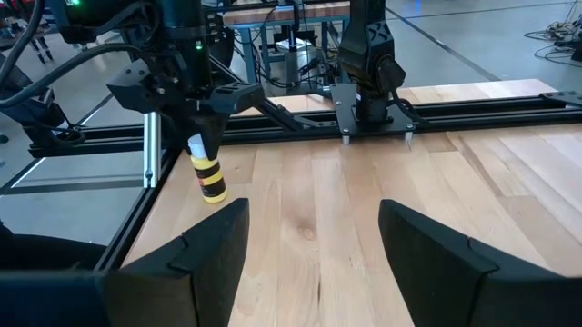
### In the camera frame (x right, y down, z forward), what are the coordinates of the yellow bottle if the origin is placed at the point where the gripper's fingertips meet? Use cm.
(-11.8, -1.1, 27.5)

